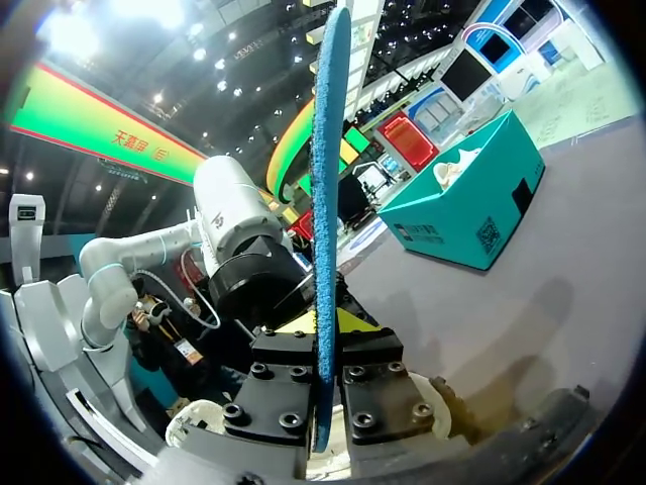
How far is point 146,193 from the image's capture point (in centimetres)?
460.0

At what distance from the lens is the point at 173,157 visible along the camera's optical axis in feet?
15.107

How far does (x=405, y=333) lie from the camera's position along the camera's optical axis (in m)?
0.297

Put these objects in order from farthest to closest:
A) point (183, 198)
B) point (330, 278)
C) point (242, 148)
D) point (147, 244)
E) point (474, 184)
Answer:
point (242, 148)
point (183, 198)
point (147, 244)
point (474, 184)
point (330, 278)

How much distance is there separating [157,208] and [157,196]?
499mm

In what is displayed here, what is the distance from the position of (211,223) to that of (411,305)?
350 millimetres

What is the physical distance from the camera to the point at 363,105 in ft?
25.485

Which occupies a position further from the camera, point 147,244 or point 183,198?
point 183,198

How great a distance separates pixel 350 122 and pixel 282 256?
8.968m

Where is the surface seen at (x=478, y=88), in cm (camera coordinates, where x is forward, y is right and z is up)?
(431.5, 478.2, 455.2)

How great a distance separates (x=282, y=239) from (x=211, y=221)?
9.6 centimetres

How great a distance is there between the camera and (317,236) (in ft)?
0.225

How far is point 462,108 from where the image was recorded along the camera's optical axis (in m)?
5.551

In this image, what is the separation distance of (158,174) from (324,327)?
682.7 centimetres

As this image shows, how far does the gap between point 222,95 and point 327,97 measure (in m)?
6.601

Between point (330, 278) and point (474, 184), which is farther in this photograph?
point (474, 184)

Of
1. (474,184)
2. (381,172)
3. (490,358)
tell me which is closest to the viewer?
(490,358)

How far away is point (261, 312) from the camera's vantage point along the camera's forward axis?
0.642 feet

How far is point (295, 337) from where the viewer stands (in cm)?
8.3

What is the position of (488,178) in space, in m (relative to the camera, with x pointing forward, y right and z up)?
(0.248, 0.241, 0.081)

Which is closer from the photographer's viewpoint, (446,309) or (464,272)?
(446,309)

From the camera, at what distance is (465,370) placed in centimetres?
15.5

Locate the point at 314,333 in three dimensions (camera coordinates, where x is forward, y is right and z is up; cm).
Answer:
(8.7, -0.6, -4.5)
